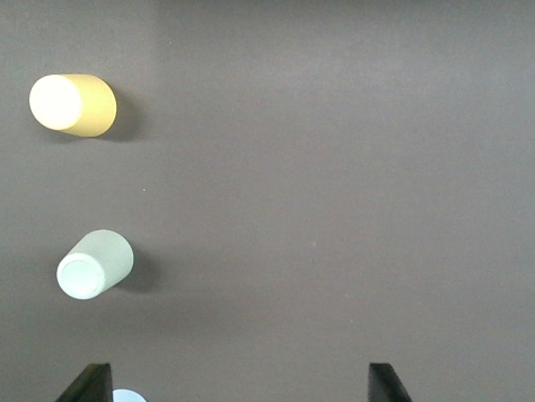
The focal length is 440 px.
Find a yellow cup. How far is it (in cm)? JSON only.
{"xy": [70, 104], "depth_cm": 45.9}
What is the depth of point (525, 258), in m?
0.592
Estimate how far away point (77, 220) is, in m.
0.572
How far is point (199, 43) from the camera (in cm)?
52.6
